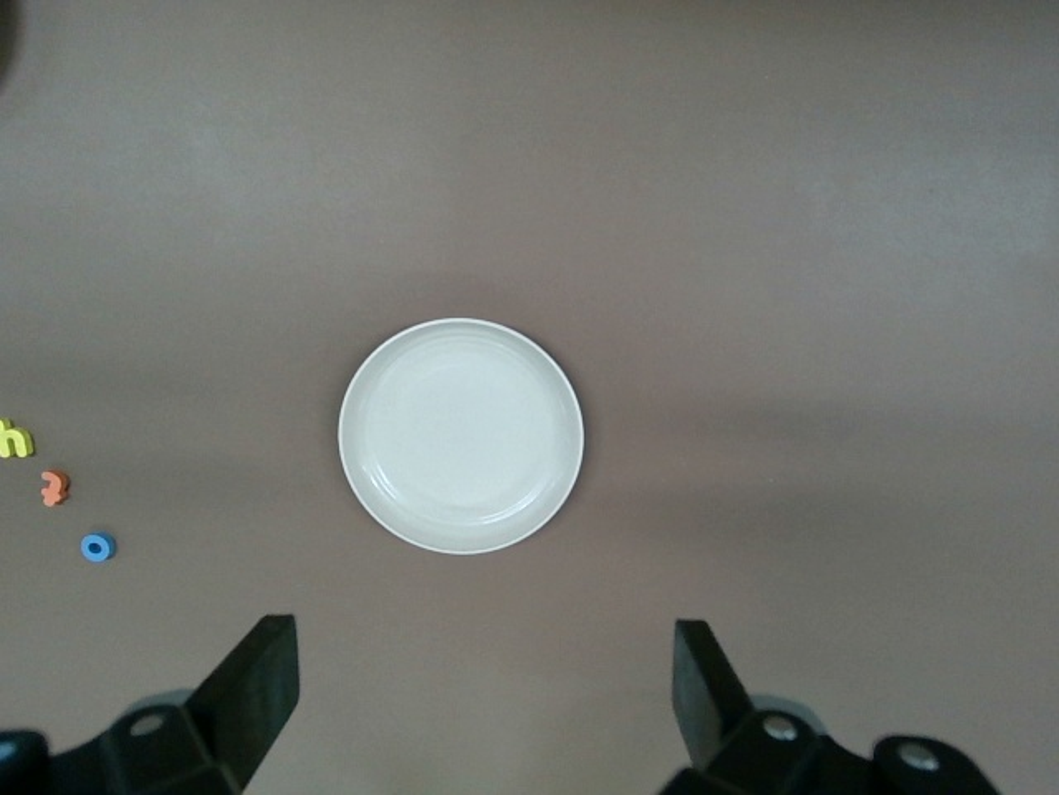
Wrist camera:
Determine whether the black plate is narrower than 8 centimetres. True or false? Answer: This image doesn't seem to have a black plate in it.
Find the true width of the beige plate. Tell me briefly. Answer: Looks like 20.1 centimetres.
